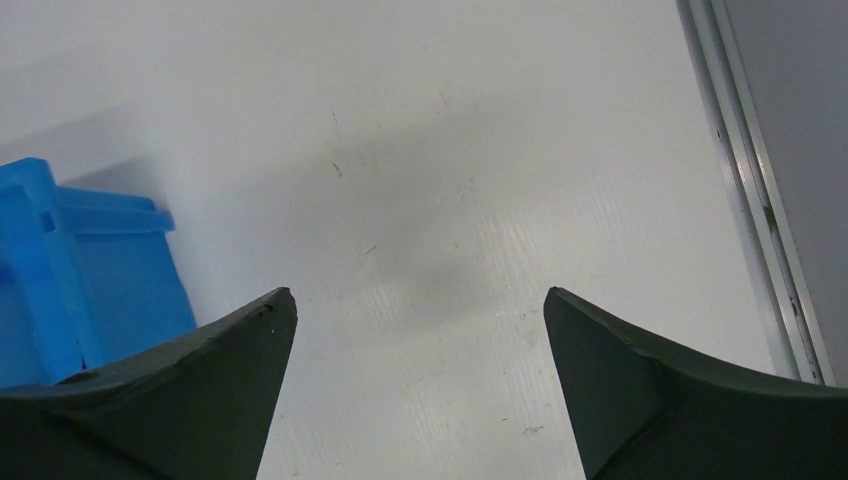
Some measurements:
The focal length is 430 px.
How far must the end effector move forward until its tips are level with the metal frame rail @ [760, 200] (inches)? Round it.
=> 7 inches
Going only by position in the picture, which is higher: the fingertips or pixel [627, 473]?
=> The fingertips
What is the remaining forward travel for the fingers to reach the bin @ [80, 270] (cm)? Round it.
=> 6 centimetres
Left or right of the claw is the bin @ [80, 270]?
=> Left
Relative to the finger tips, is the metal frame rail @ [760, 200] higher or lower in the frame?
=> Higher
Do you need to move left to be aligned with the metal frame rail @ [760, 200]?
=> Nope
